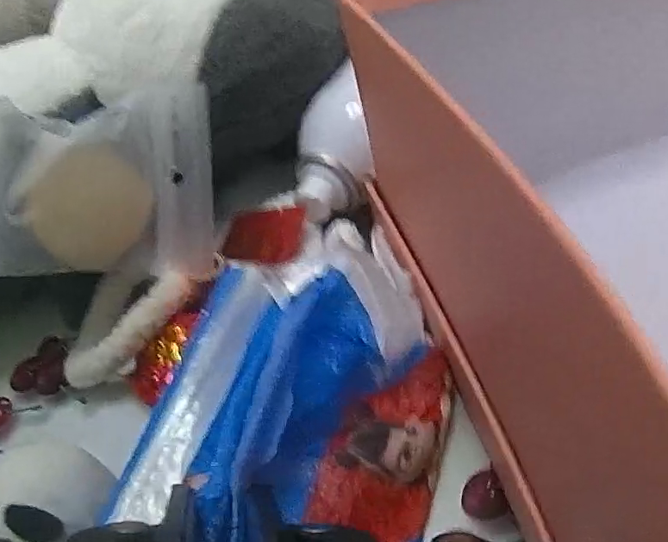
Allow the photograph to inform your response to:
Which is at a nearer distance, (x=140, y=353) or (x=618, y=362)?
(x=618, y=362)

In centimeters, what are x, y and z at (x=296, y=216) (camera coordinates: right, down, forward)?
(-1.6, -2.3, 27.5)

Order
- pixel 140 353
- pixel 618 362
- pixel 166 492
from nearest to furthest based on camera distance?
1. pixel 618 362
2. pixel 166 492
3. pixel 140 353

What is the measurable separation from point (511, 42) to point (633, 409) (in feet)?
0.579

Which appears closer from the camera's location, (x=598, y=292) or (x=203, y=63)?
(x=598, y=292)

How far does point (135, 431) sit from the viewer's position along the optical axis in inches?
9.73

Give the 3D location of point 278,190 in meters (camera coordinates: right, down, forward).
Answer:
(-0.027, -0.041, 0.323)

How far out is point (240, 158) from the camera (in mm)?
301

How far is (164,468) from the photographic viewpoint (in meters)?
0.143

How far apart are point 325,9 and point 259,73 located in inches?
2.21

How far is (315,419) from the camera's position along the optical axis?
166 mm

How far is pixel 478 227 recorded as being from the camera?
165 mm

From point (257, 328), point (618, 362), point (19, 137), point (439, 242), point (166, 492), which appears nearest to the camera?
point (618, 362)

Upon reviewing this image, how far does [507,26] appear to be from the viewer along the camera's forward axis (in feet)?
0.766

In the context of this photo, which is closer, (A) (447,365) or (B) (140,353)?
(A) (447,365)

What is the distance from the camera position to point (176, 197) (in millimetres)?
262

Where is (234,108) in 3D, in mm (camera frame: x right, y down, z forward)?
(-42, -72, 274)

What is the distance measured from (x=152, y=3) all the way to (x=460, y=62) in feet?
0.456

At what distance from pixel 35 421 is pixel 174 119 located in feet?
0.481

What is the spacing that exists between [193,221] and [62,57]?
106 mm

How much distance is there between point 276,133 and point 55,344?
0.145 metres

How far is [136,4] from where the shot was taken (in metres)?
0.267

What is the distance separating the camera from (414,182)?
0.211 metres
